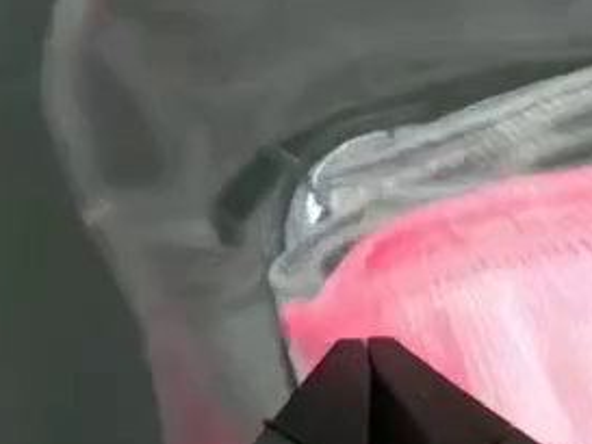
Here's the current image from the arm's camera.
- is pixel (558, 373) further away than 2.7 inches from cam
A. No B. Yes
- B
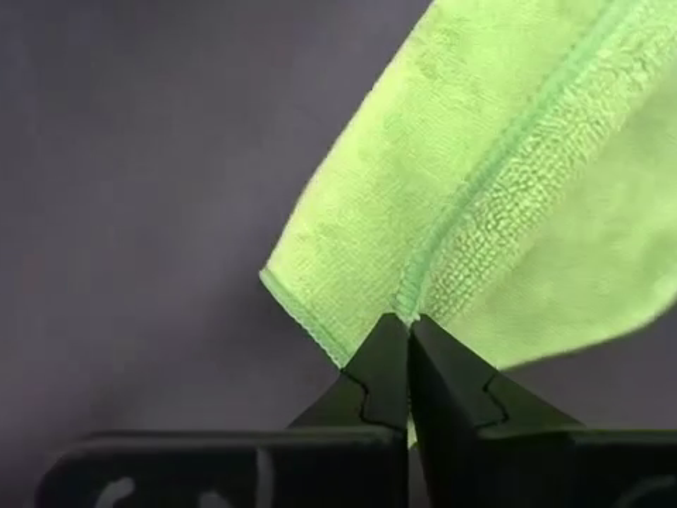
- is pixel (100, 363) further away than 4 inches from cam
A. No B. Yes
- B
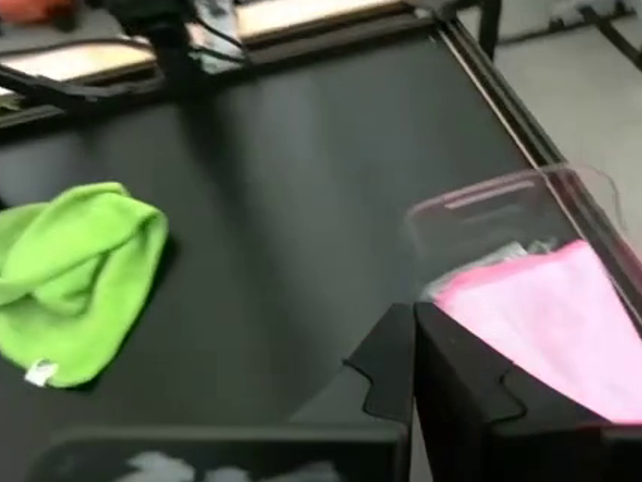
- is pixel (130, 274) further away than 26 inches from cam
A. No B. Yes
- A
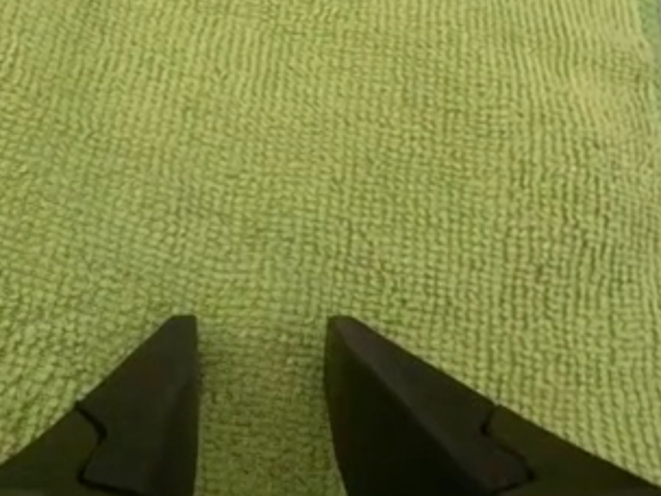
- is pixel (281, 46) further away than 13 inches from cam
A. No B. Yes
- A
